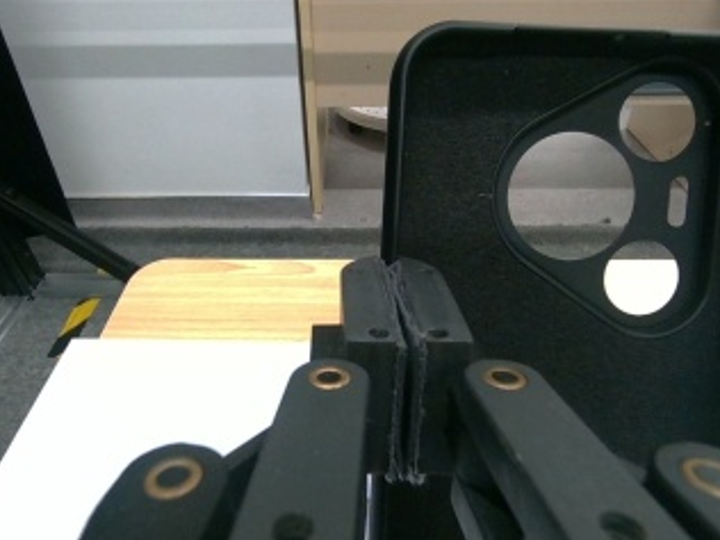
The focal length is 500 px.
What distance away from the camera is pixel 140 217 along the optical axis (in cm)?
143.3

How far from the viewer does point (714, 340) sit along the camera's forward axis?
16.3cm

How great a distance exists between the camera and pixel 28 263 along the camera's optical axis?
119.3 centimetres

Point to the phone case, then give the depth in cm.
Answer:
[582,224], 147.0 cm

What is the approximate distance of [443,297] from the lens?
0.096 meters

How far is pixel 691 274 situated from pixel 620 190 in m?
1.633

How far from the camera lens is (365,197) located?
1.551 metres

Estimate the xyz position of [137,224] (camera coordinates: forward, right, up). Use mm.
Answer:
(1437, -662, 136)

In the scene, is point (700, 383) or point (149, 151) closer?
point (700, 383)

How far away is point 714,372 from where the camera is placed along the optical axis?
16.4 centimetres

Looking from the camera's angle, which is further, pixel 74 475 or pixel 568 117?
pixel 74 475

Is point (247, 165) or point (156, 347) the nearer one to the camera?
point (156, 347)

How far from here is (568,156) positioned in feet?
5.804

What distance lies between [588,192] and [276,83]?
102.9 centimetres

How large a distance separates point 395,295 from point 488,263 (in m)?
0.057

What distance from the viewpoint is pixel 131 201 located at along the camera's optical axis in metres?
1.404

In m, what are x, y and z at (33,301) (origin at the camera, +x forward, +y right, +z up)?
(1.208, -0.831, -0.081)

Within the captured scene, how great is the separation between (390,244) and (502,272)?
37 mm
